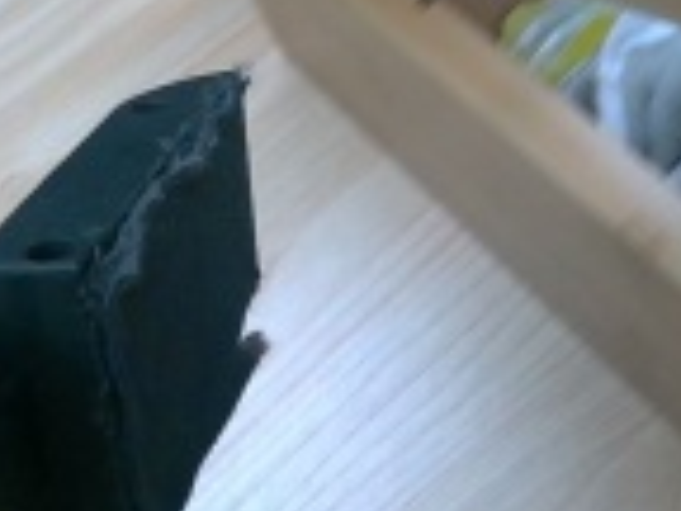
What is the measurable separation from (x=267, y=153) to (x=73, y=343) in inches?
8.18

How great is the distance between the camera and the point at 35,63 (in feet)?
1.051

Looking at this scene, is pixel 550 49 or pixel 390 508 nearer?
pixel 550 49

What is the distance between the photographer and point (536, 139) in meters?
0.170

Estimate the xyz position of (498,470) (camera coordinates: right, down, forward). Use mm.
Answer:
(34, 46, 220)

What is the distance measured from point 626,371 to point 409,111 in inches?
2.84

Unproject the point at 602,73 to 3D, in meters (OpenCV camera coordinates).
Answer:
(0.049, -0.034, 0.186)

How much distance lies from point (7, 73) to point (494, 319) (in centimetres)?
17.4

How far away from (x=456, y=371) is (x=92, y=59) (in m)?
0.154

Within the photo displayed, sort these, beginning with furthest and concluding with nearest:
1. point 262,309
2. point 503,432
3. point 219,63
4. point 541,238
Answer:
1. point 219,63
2. point 262,309
3. point 503,432
4. point 541,238

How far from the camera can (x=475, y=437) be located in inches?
8.89

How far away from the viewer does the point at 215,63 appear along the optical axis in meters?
0.300

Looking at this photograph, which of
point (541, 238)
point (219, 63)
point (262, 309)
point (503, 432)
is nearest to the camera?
point (541, 238)

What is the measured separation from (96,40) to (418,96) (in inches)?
5.84

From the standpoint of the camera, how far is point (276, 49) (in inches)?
11.64

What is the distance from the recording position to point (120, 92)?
30.5cm

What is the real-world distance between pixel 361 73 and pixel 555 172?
76mm

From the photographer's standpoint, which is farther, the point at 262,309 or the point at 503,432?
the point at 262,309

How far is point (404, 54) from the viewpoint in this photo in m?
0.192

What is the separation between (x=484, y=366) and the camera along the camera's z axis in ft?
0.762

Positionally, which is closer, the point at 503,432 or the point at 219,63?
the point at 503,432

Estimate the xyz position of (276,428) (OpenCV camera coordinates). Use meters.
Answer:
(-0.013, 0.039, 0.241)

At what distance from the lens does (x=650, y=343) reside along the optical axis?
18.4cm
